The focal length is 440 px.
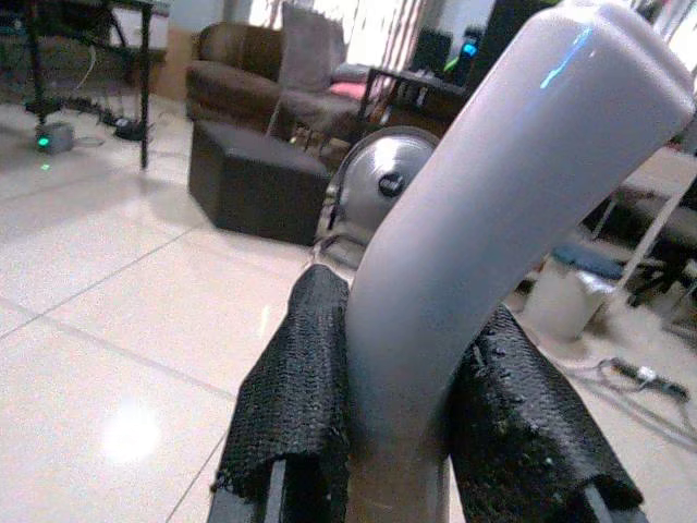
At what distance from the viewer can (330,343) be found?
0.218 ft

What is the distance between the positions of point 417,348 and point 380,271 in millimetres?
13

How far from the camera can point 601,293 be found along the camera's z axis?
1327 mm

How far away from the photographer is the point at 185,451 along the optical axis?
76.6 centimetres

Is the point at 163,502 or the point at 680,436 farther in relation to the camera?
the point at 680,436

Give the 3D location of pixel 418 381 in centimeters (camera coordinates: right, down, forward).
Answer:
(1.1, 1.9, 6.7)

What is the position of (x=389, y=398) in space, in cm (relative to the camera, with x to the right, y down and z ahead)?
(0.6, 2.2, 6.9)

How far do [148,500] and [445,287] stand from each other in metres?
0.793

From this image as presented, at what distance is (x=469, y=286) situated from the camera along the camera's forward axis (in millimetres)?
62

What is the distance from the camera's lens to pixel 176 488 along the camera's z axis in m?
0.709

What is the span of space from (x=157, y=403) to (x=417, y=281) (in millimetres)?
894

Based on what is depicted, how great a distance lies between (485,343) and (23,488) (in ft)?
2.736

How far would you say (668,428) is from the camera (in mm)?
1177

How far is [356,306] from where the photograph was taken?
71 mm

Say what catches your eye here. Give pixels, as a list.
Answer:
- dustpan handle [490, 218]

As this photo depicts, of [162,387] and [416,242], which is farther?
[162,387]

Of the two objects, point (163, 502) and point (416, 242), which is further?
point (163, 502)

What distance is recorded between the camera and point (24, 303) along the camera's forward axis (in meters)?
0.968
